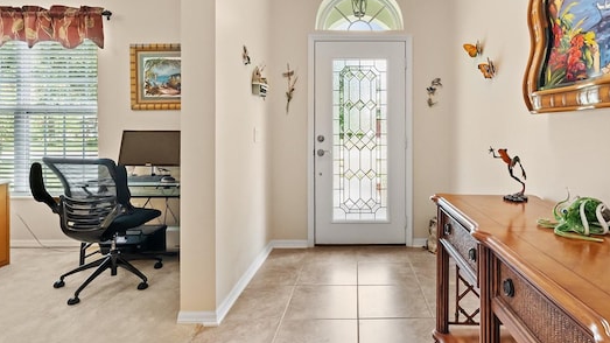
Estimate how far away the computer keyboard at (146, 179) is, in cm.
319.5
